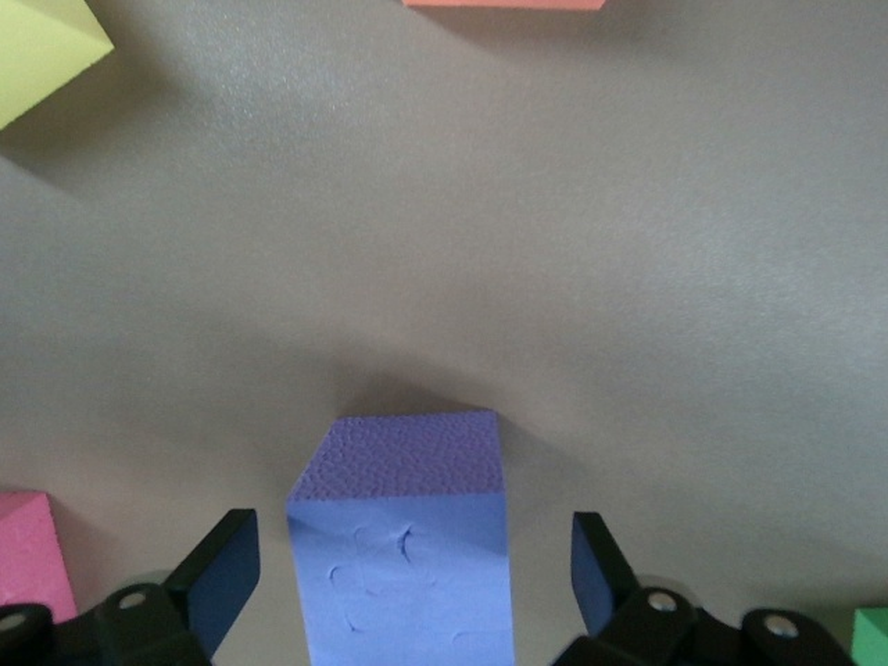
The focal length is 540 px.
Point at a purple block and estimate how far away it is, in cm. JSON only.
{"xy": [396, 507], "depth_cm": 14.4}
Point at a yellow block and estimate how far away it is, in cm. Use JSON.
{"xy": [50, 38], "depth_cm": 15.7}
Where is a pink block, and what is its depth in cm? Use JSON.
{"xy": [32, 565], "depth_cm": 20.7}
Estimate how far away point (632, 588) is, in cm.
11.4
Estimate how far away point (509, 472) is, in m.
0.206
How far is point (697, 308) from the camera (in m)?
0.188
